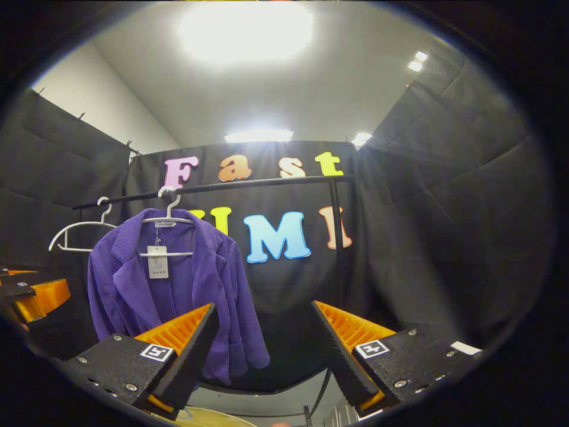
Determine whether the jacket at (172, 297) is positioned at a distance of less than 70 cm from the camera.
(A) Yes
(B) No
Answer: (A) Yes
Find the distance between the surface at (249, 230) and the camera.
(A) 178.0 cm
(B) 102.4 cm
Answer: (B) 102.4 cm
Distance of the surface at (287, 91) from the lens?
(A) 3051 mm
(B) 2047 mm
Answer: (B) 2047 mm
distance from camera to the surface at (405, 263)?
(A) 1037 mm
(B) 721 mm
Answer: (B) 721 mm
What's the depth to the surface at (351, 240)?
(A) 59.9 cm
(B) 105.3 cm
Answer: (B) 105.3 cm
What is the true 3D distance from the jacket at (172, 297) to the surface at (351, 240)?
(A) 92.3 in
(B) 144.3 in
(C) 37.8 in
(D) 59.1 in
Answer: (C) 37.8 in
